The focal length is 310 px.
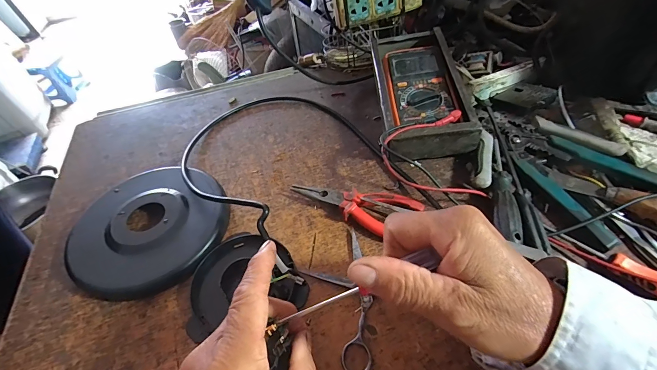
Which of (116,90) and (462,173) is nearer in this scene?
(462,173)

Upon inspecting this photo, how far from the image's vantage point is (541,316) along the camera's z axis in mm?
161

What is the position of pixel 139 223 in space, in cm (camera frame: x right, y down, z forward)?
(-21.4, 4.4, 36.6)

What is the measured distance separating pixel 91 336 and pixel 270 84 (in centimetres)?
41.8

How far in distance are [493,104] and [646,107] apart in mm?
175

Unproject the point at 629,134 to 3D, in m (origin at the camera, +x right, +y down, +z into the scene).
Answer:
(0.364, -0.061, 0.362)

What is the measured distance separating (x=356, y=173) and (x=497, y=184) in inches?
6.32

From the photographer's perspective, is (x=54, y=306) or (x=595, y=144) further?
(x=595, y=144)

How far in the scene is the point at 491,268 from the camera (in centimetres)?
16.4

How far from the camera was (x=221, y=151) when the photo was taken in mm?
436

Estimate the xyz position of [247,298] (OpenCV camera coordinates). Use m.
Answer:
(-0.049, 0.069, 0.195)

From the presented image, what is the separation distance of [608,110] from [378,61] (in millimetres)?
290

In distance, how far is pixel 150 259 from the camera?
315mm

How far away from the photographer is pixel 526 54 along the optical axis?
0.467 m

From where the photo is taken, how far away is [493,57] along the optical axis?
18.05 inches

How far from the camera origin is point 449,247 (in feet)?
0.559

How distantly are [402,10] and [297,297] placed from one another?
1.428 feet

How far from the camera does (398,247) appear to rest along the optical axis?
196mm

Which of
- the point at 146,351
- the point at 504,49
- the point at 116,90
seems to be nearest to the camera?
the point at 146,351

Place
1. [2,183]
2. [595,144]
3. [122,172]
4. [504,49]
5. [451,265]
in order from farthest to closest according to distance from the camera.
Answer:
[2,183] > [504,49] > [122,172] > [595,144] > [451,265]

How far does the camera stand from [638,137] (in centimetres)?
36.3

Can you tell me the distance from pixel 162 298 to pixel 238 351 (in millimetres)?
171

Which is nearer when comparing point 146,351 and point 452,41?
point 146,351
